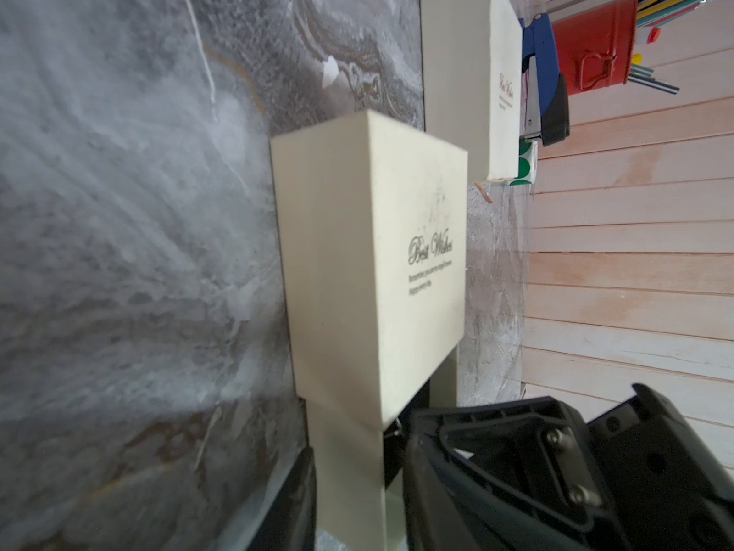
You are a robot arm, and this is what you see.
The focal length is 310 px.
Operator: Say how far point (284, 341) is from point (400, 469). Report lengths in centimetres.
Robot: 6.1 cm.
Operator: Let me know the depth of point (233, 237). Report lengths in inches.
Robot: 3.3 in.
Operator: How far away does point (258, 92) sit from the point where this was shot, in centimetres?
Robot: 8.7 cm.
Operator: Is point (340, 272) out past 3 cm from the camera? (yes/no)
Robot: Yes.
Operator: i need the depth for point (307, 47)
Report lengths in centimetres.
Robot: 10.2 cm.
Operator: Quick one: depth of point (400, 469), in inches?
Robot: 4.4 in.
